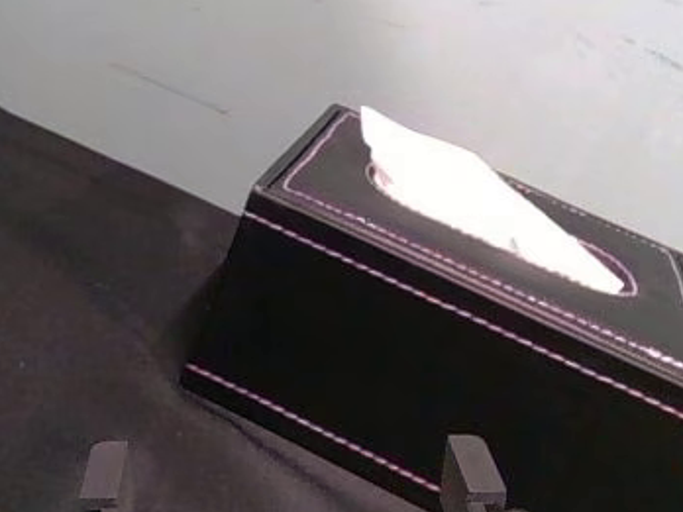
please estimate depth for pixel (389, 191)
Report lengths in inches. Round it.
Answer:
Approximately 12in.
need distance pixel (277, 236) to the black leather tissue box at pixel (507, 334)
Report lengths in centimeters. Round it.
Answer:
8cm or so.
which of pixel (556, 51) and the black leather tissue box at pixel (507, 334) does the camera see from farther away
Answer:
The more distant is pixel (556, 51).
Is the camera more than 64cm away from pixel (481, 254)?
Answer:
no
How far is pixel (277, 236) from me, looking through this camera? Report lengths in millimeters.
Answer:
Roughly 271mm.
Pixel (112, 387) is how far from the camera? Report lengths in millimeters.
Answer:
Close to 292mm.
